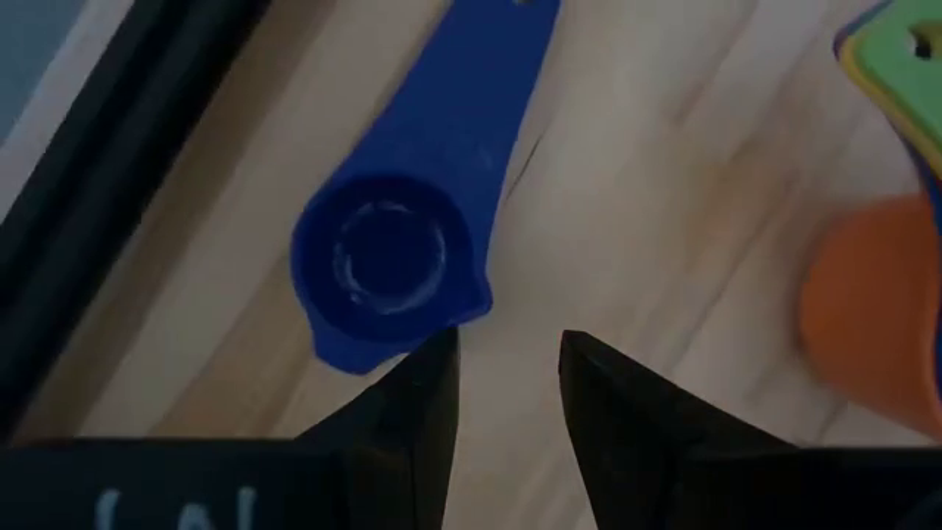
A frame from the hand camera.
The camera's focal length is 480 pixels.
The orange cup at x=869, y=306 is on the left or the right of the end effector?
right

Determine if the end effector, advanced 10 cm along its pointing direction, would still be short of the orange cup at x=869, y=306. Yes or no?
No

